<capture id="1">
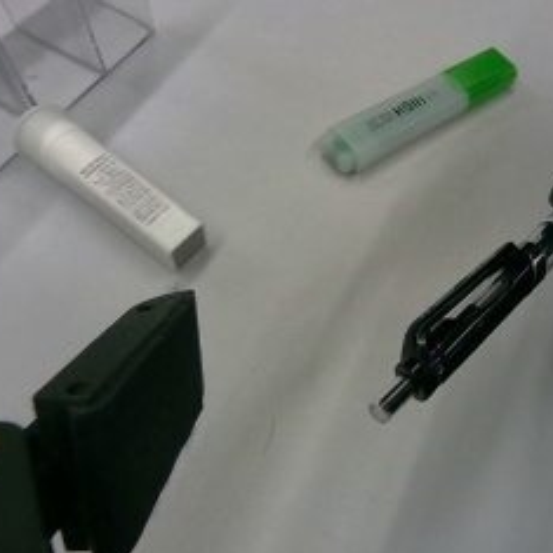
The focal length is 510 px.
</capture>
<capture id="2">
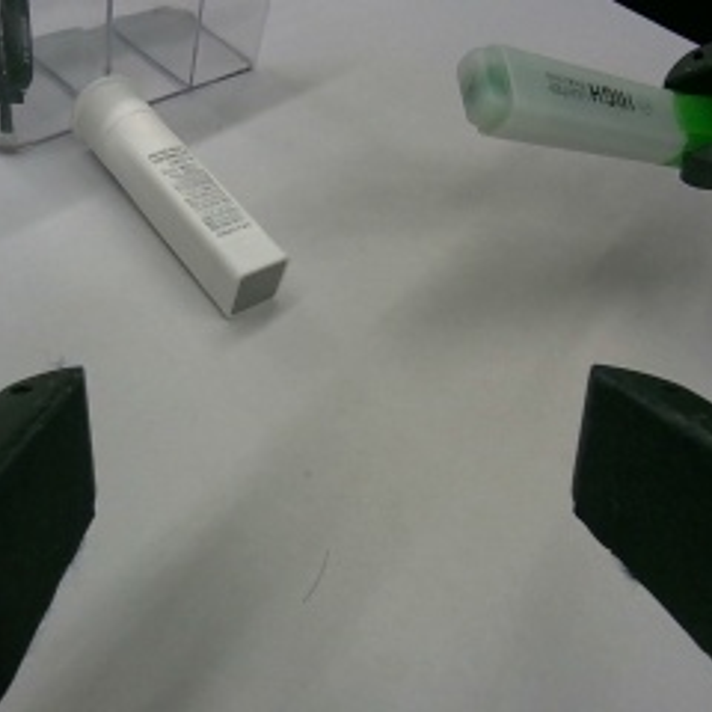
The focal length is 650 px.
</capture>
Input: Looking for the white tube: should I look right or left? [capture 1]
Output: left
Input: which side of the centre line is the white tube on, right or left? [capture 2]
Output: left
